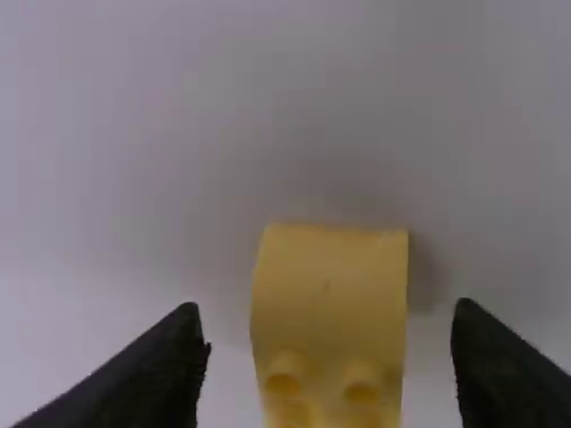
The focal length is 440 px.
### up/down in my cam frame to face the curved yellow plastic block at (328, 325)
A. up
B. down
A

### I'd like the distance from the camera to the curved yellow plastic block at (328, 325). A rough figure will do.
3 inches.

